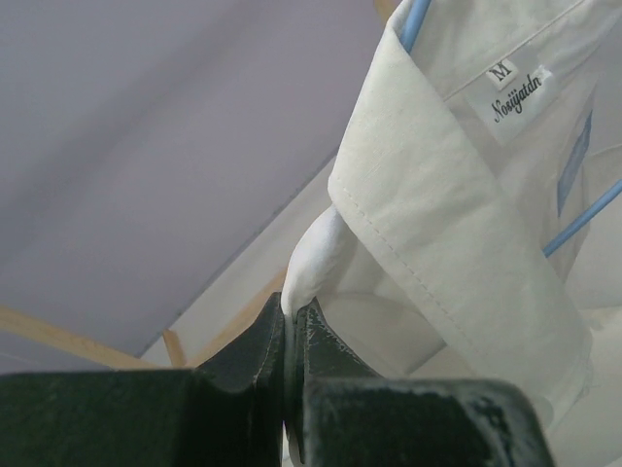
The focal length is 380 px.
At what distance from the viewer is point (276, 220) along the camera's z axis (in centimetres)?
76.9

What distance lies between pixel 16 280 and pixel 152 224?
223 millimetres

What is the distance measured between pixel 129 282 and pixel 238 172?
28.9 cm

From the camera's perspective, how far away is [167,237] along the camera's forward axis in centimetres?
70.4

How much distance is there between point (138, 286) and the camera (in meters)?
0.714

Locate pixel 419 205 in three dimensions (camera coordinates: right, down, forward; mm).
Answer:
(28, -9, 104)

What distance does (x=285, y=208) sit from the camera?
0.775m

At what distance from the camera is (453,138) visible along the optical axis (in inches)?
3.98

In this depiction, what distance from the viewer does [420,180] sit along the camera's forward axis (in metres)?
0.103

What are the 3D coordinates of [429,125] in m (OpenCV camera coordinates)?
(0.030, -0.029, 0.100)

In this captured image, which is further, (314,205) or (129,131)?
(314,205)

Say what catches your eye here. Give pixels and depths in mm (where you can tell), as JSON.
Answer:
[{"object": "collar", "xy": [437, 195], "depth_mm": 104}, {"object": "hanger wire", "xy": [583, 219]}]

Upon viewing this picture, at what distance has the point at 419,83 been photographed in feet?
0.323

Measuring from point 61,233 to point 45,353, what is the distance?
0.240 meters

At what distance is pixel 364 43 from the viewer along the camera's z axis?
750 millimetres

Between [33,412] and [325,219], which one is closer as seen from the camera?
[33,412]

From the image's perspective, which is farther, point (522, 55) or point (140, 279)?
point (140, 279)

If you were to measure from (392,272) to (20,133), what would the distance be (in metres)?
0.623
